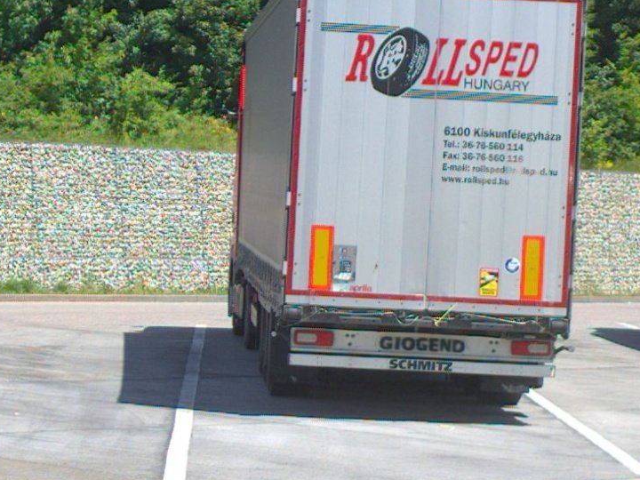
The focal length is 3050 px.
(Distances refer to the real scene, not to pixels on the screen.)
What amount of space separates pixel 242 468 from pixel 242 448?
142 centimetres

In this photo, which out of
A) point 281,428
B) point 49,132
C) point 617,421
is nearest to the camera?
point 281,428

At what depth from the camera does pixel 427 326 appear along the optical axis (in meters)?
30.2

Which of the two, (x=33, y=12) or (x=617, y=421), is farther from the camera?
(x=33, y=12)

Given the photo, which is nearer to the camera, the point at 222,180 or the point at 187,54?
the point at 222,180

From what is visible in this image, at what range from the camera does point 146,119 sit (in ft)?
191

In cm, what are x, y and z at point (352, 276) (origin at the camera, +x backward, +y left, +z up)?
(-2670, -28, -31)

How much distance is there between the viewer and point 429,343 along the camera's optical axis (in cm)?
2696

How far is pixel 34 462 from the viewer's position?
21558 mm

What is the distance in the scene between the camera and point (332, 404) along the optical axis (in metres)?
28.3

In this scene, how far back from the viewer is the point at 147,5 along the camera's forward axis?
60.2 meters

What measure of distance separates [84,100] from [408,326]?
28.0m

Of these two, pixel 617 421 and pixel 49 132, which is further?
pixel 49 132

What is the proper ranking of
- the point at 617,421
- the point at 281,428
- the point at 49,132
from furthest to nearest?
1. the point at 49,132
2. the point at 617,421
3. the point at 281,428

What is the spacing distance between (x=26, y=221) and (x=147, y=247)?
2.80 meters

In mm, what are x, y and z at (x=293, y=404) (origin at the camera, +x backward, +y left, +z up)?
(-28131, 243, -1506)

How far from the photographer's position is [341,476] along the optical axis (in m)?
21.3

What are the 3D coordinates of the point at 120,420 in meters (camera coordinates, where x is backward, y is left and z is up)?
(-25.30, 1.66, -1.49)

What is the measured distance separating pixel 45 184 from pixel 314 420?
27391mm

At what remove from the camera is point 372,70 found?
2661cm

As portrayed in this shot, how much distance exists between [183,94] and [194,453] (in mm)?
35533

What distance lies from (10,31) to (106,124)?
2.70 metres

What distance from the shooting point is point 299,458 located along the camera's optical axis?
2262 centimetres
